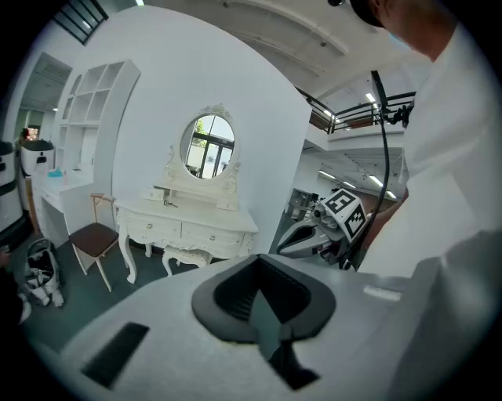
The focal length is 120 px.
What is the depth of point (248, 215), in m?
1.092
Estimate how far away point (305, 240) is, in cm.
21.8
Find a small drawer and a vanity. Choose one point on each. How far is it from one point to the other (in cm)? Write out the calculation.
Small drawer: pixel (208, 236), depth ~ 74.8 cm
Vanity: pixel (192, 214), depth ~ 74.9 cm
Difference in the image plane ~ 18.0 cm
Depth difference = 74.9 - 74.8 = 0.1 cm
Distance = sqrt(difference in the image plane**2 + depth difference**2) = sqrt(18.0**2 + 0.1**2) = 18.0 cm
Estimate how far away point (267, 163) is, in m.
1.201
